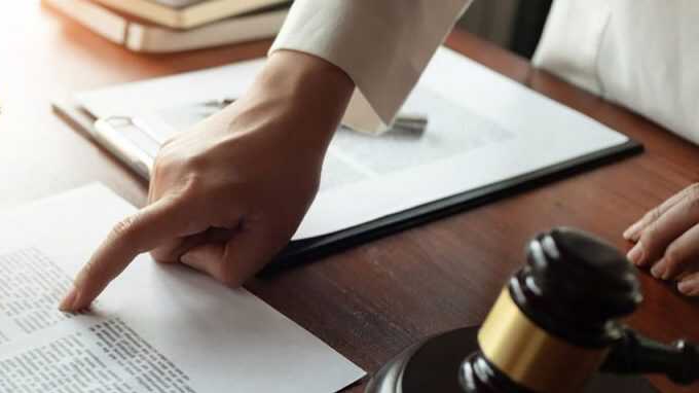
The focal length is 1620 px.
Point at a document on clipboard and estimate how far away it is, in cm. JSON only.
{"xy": [377, 167], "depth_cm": 88.5}
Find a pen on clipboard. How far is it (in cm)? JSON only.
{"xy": [398, 122], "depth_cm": 93.4}
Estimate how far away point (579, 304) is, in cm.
57.2
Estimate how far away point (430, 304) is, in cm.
77.5
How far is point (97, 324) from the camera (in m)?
0.735
